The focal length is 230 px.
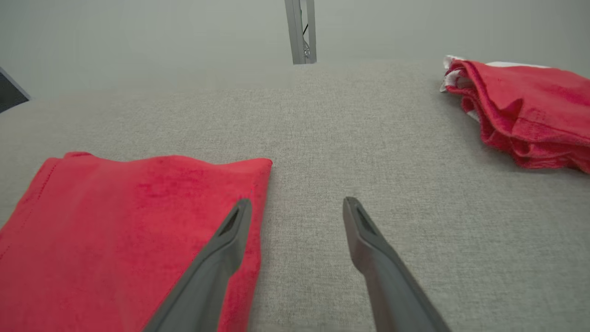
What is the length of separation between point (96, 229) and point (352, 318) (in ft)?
0.572

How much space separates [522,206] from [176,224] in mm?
241

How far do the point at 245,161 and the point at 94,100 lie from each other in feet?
1.188

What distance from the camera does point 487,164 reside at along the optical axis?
184 mm

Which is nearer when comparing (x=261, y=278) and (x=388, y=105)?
(x=261, y=278)

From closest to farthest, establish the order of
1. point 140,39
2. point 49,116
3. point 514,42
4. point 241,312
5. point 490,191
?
point 241,312 < point 490,191 < point 49,116 < point 514,42 < point 140,39

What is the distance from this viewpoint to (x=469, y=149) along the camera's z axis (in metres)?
0.196

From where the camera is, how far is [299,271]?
0.483ft

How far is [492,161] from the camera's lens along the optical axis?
185 millimetres

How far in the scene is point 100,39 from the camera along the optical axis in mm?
619

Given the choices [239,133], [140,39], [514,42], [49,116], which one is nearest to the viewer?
[239,133]

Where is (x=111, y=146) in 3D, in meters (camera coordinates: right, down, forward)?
(-0.211, -0.043, 0.257)

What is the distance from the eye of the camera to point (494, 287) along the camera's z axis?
0.132 m

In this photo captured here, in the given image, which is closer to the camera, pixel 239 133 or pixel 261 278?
pixel 261 278

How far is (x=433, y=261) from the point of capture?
144 millimetres

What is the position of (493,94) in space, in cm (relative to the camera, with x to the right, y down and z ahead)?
(16.2, -7.3, 17.9)

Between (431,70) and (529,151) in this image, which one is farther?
(431,70)

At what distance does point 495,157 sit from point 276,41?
1.923 feet

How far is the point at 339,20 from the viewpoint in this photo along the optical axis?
1.828ft

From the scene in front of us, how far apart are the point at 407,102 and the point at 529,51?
2.002ft

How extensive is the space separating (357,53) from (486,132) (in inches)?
20.39

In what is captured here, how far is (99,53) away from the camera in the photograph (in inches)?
25.63

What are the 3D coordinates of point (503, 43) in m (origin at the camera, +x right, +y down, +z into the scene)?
(0.522, -0.352, 0.539)
